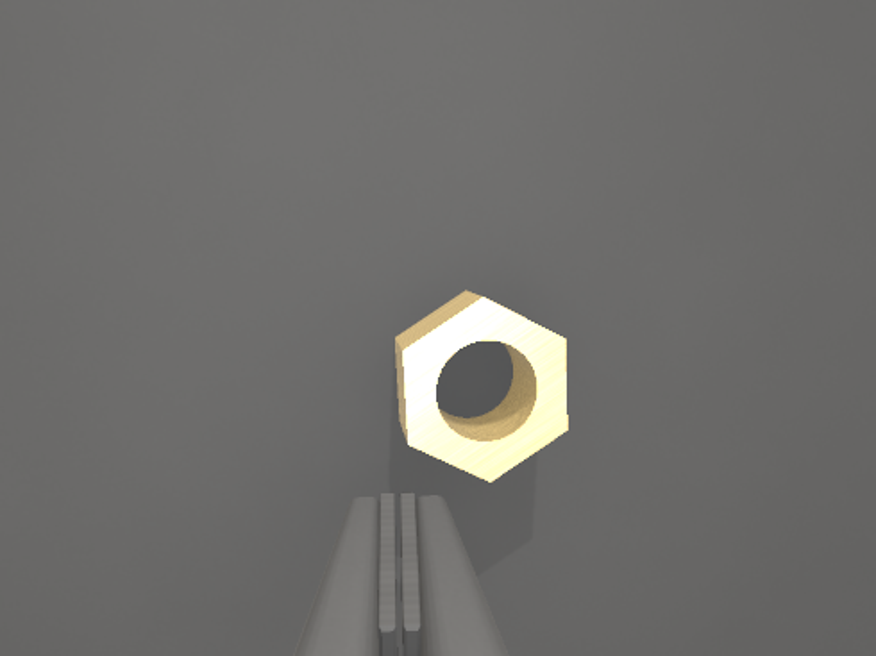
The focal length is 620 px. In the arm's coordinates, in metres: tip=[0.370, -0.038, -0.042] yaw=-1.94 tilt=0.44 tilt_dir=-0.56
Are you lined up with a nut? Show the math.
Nut: at (512, 417)
Where the gripper would land: (393, 501)
Gap right in the image ≈ 0.020 m
Gap up in the image ≈ 0.017 m
Image right, in the arm's axes = (cos(yaw), sin(yaw)) = (cos(-1.94), sin(-1.94)) = (-0.361, -0.933)
Image up, in the arm's axes = (-sin(yaw), cos(yaw)) = (0.933, -0.361)
Move = gap right * image right + gap up * image up = 0.020 * (-0.361, -0.933) + 0.017 * (0.933, -0.361) = (0.009, -0.025) m
Goal = tip + move = (0.370, -0.038) + (0.009, -0.025) = (0.379, -0.063) m
Length of the move = sqrt(0.009^2 + (-0.025)^2) = 0.027 m
Lined up (within 0.02 m)? 0.027 >= 0.02, so no
